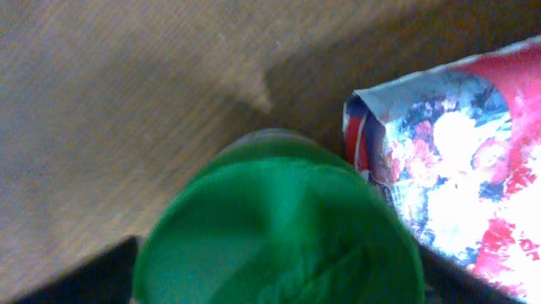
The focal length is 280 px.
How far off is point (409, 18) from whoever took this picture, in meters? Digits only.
0.131
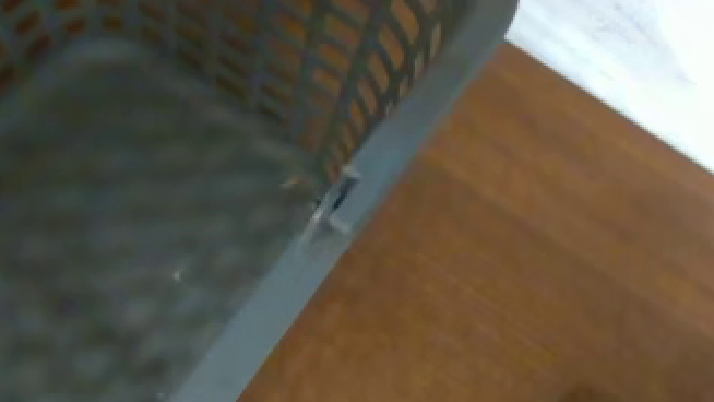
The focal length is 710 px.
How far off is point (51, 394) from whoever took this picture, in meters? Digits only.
0.435
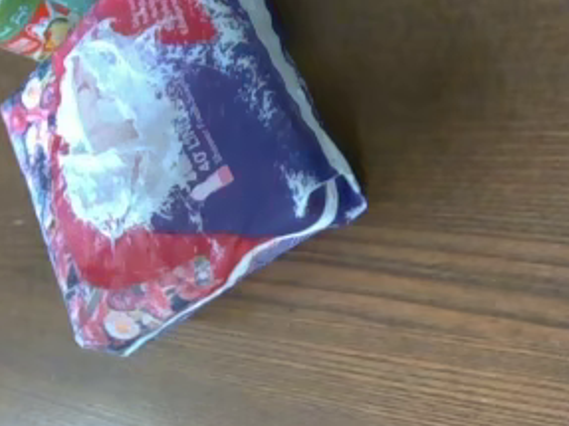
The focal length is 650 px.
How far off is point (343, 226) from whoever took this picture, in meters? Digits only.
0.259
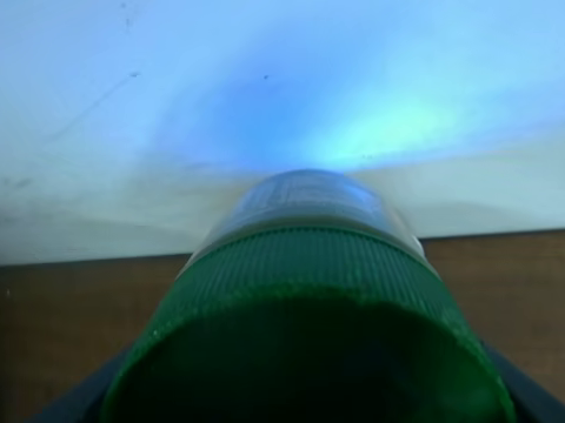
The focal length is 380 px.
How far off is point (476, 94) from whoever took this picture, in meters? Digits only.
0.180
